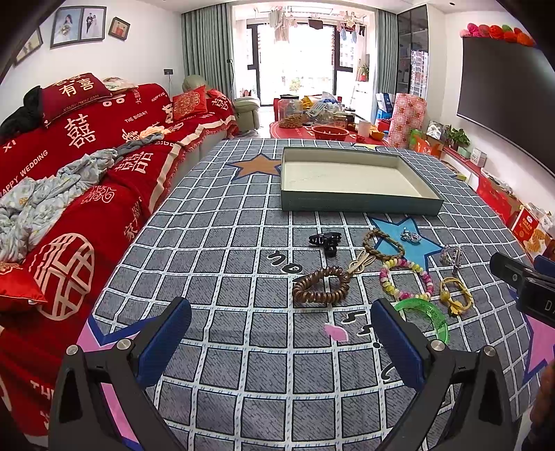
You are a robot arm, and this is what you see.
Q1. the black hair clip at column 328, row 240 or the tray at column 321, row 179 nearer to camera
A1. the black hair clip

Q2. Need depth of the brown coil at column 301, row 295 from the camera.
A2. approx. 20 centimeters

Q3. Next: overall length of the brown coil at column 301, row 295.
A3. approx. 6 centimeters

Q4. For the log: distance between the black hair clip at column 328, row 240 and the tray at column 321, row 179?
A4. approx. 19 centimeters

